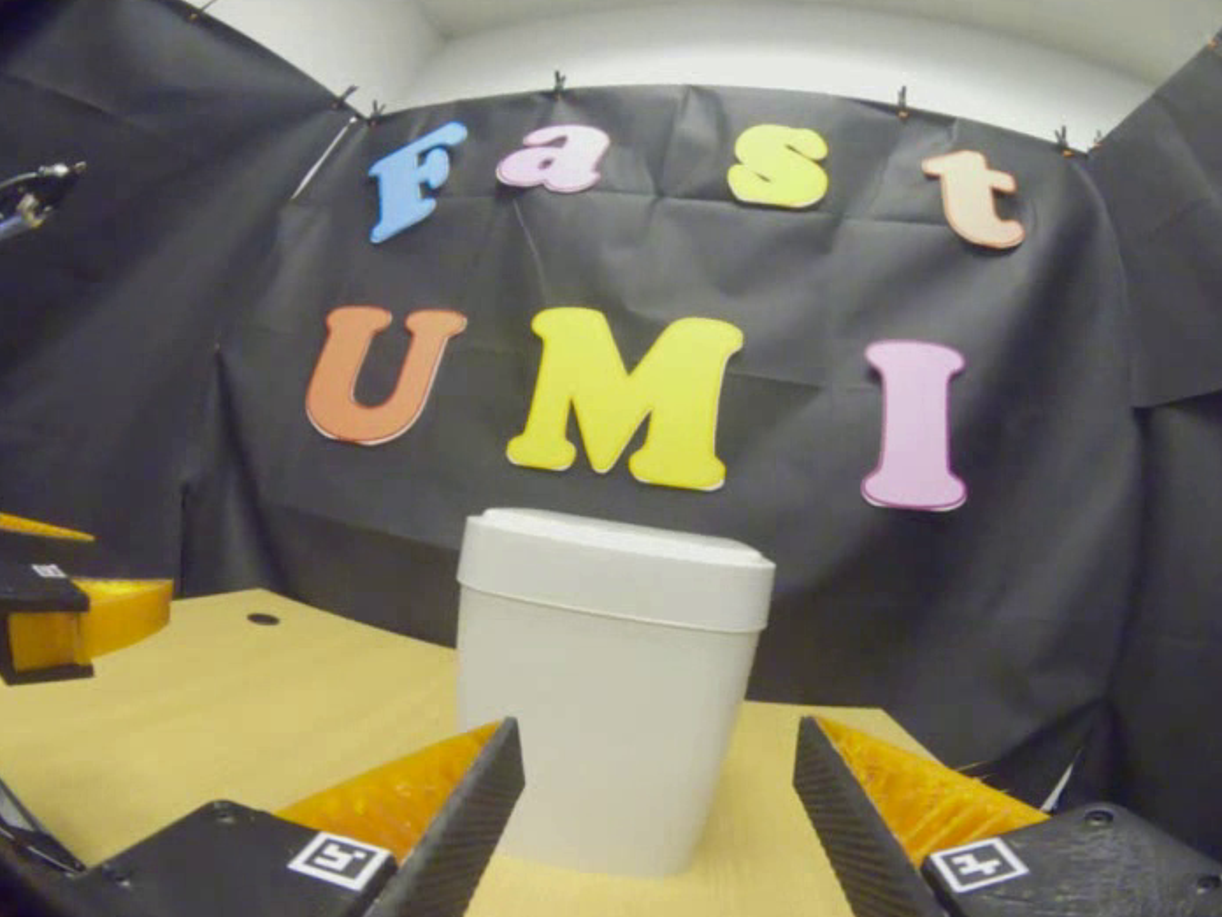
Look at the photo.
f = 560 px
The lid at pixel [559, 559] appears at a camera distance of 0.31 meters.
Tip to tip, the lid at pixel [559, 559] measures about 0.18 meters.
